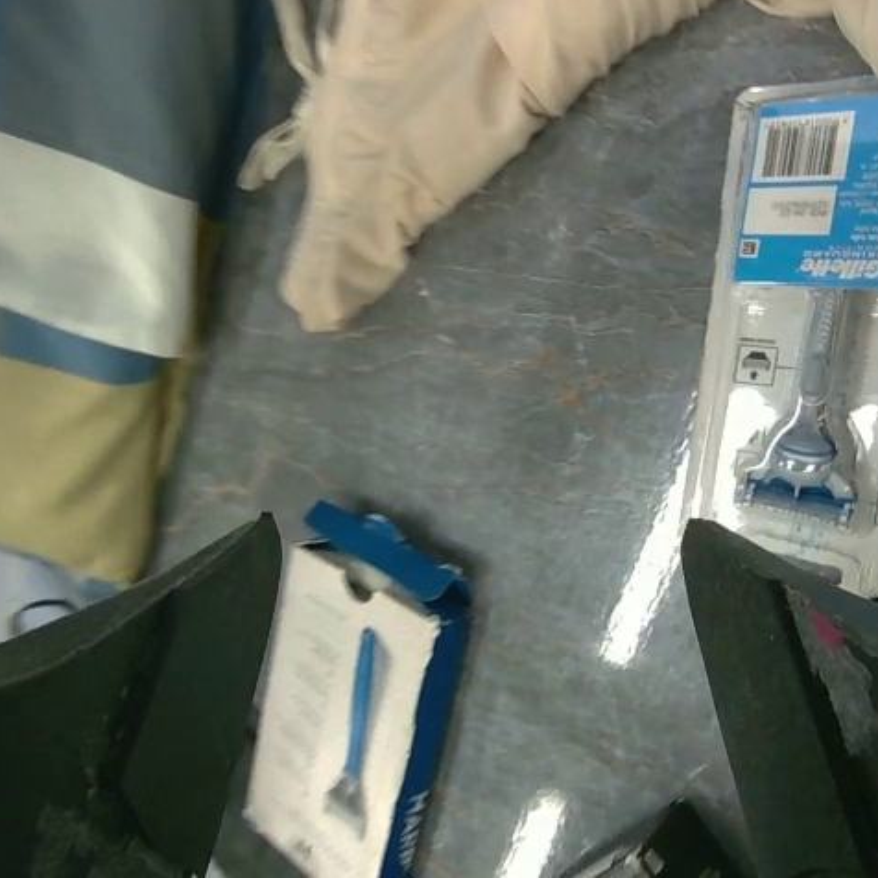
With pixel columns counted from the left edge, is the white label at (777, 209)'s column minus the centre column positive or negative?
Positive
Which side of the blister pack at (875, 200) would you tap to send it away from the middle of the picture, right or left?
Left
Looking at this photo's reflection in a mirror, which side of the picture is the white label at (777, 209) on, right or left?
Left
